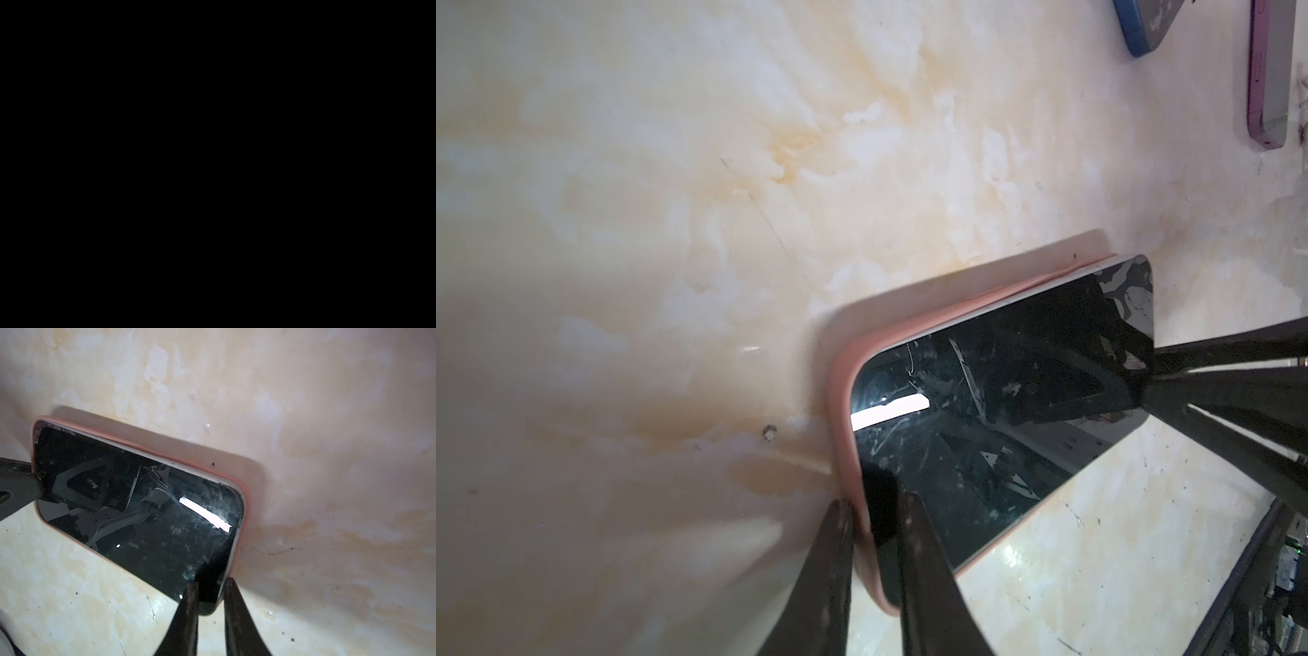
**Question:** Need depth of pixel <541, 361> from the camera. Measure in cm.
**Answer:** 6.5 centimeters

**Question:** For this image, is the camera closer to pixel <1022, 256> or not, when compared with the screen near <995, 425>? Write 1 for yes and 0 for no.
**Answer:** 0

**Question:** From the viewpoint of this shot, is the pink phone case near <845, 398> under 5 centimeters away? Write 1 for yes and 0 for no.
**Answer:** 0

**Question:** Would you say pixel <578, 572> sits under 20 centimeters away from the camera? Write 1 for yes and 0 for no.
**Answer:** 1

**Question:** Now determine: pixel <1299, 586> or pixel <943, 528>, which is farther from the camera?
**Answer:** Pixel <1299, 586>

